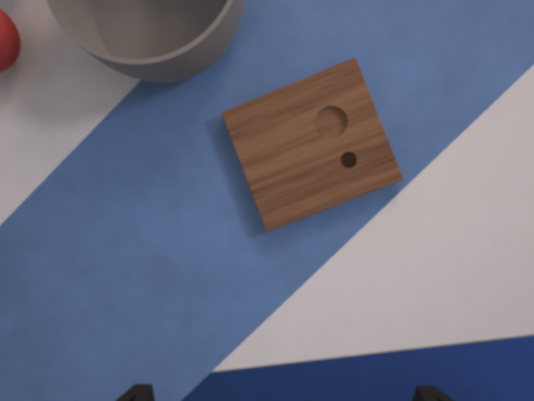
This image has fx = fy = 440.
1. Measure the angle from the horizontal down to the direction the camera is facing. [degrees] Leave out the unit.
85
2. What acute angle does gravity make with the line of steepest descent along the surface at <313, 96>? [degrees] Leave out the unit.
90
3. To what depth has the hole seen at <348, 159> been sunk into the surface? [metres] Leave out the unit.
0.008
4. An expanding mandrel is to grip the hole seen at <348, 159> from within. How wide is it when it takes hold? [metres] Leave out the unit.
0.013
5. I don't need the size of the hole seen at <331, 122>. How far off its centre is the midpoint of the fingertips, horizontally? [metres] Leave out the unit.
0.140
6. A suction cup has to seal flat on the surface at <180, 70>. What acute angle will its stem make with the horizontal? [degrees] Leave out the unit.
6
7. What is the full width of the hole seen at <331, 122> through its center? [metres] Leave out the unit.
0.026
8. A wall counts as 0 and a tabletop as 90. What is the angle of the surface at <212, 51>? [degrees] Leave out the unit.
6
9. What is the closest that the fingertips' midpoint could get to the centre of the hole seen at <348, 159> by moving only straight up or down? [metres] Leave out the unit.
0.115
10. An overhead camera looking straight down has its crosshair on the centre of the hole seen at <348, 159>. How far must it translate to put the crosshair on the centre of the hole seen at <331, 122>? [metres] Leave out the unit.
0.033
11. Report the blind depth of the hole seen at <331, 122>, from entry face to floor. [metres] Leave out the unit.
0.004
